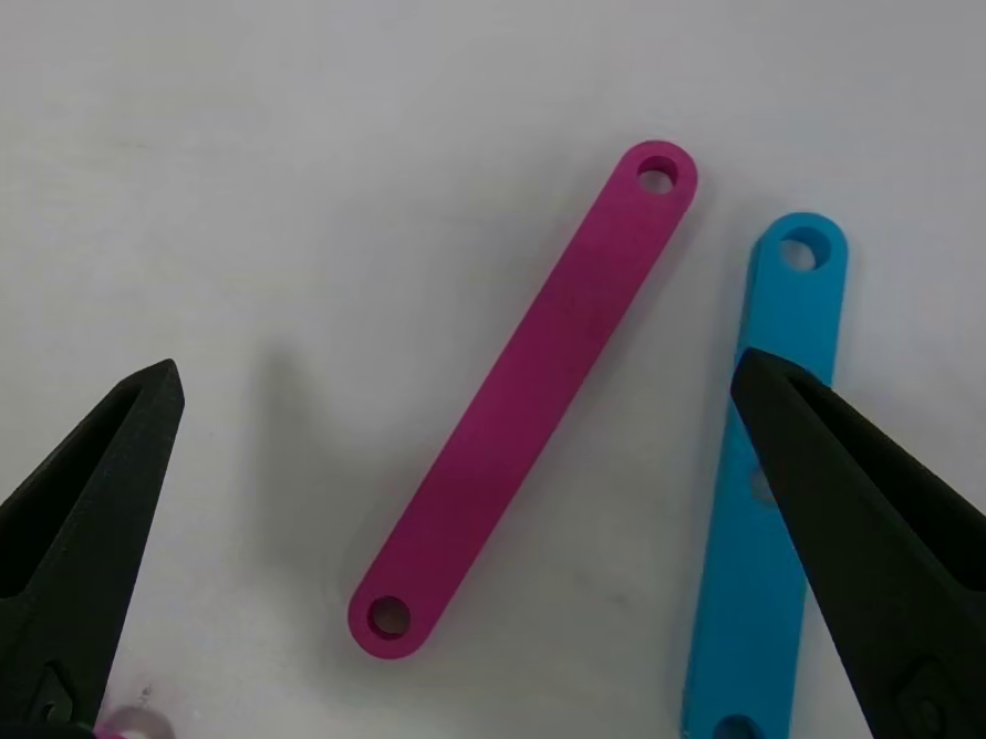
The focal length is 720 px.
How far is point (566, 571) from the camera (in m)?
0.15
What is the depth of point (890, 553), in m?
0.09
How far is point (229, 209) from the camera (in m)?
0.18
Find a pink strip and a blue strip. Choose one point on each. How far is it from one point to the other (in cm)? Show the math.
Pink strip: pixel (522, 399), depth ≈ 15.3 cm
Blue strip: pixel (738, 689), depth ≈ 13.9 cm
Gap in the image plane ≈ 6.9 cm
Depth gap = 15.3 - 13.9 = 1.4 cm
Straight-line distance = √(gap in the image plane² + depth gap²) = √(6.9² + 1.4²) = 7.0 cm
